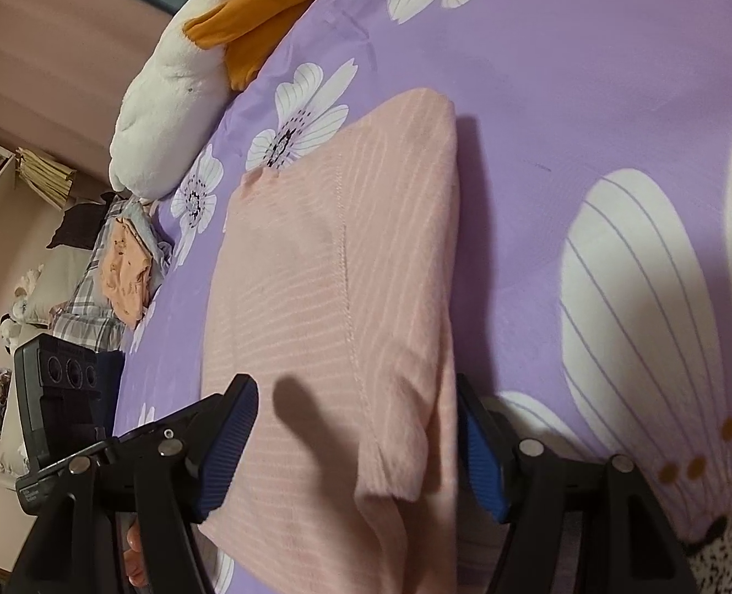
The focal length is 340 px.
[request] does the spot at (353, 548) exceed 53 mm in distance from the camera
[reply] Yes
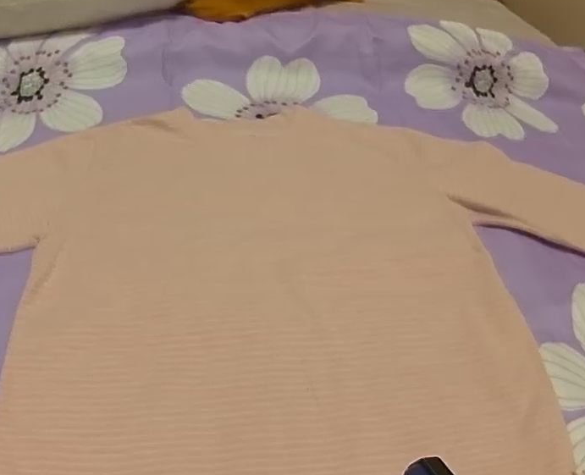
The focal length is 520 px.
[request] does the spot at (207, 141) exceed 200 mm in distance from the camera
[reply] Yes
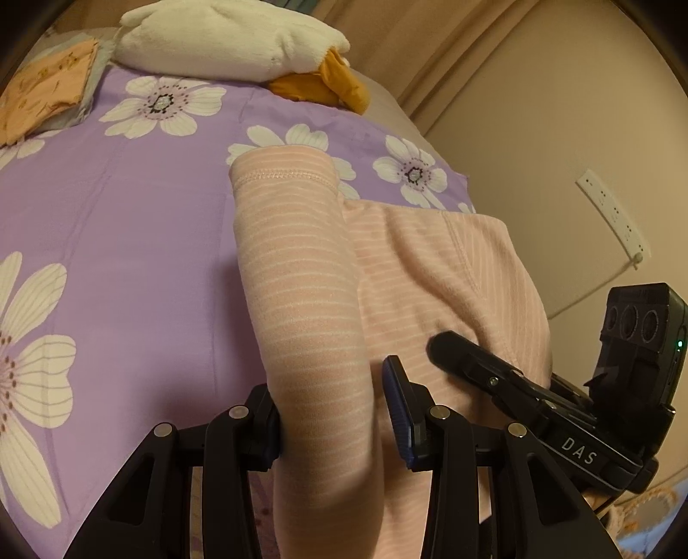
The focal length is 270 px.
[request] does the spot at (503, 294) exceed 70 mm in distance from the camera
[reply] Yes
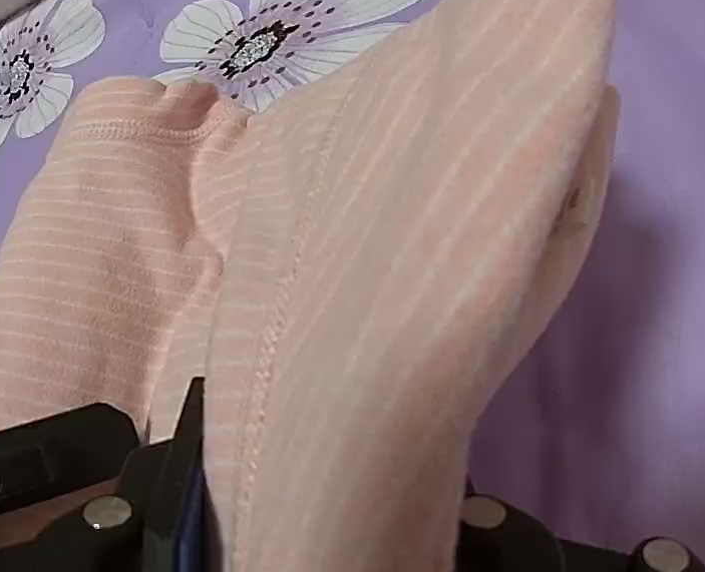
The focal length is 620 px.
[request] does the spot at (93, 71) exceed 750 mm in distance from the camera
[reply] No
